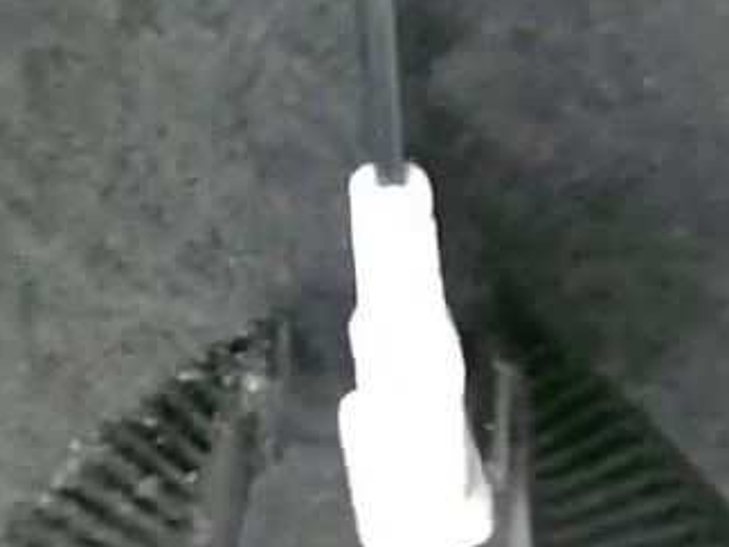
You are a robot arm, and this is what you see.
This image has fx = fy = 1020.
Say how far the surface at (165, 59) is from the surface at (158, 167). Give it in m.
0.013

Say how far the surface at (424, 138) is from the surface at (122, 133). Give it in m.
0.031

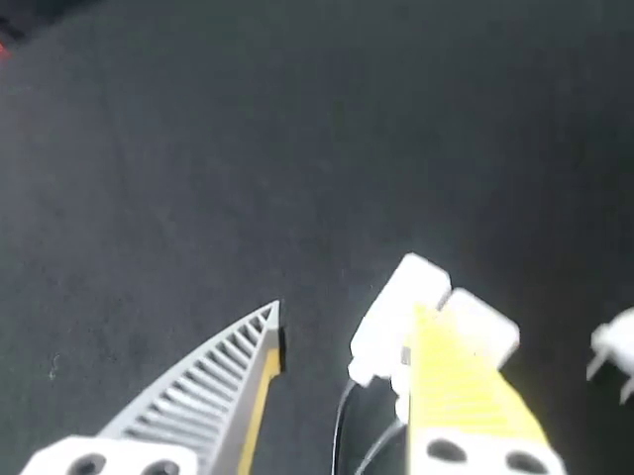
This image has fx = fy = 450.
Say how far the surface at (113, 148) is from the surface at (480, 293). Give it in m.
0.245

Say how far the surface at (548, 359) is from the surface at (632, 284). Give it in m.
0.047

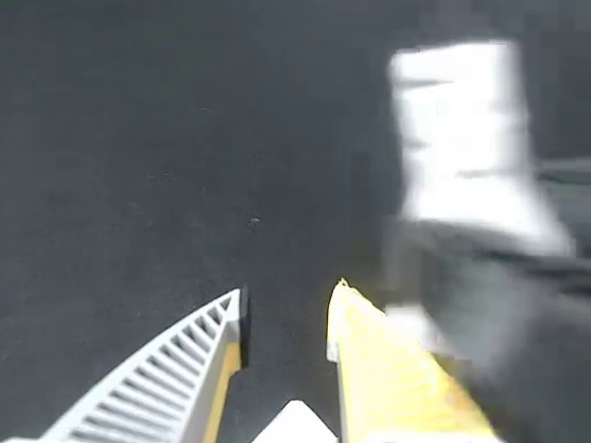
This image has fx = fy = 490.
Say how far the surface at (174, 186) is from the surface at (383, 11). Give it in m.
0.217

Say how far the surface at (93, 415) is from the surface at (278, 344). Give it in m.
0.143

